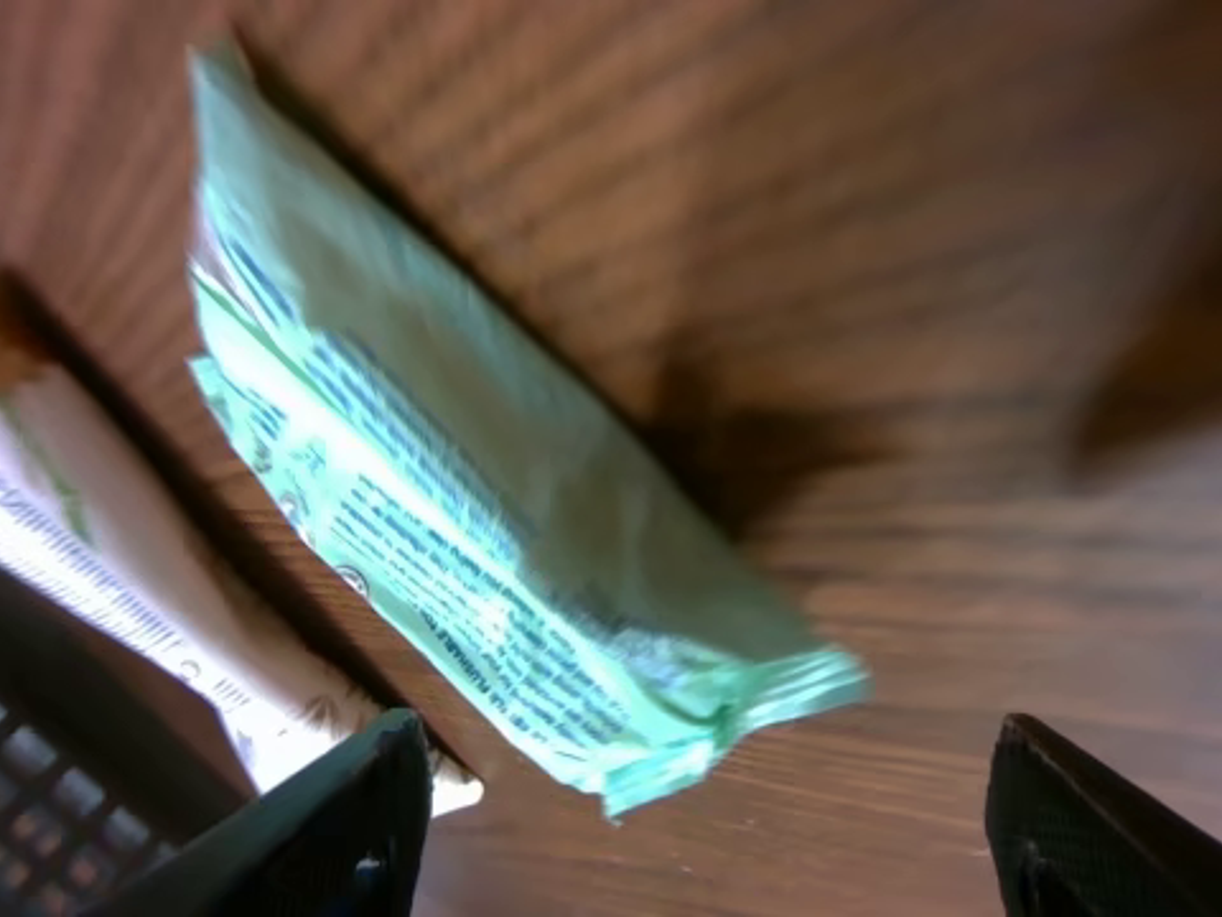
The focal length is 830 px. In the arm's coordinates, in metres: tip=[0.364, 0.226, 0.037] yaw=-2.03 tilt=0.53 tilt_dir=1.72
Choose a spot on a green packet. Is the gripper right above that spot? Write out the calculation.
Green packet: pixel (454, 472)
Going straight down, the gripper lands at: (833, 512)
Offset right in the picture ≈ -0.047 m
Offset up in the picture ≈ 0.011 m
Picture right, in the arm's axes = (cos(yaw), sin(yaw)) = (cos(-2.03), sin(-2.03)) = (-0.443, -0.896)
Picture up, in the arm's axes = (-sin(yaw), cos(yaw)) = (0.896, -0.443)
Move = offset right × picture right + offset up × picture up = -0.047 × (-0.443, -0.896) + 0.011 × (0.896, -0.443) = (0.031, 0.037) m
Goal = tip + move = (0.364, 0.226) + (0.031, 0.037) = (0.395, 0.263) m
Length of the move = √(0.031² + 0.037²) = 0.048 m
Lined up (within 0.02 m)? 0.048 ≥ 0.02, so no
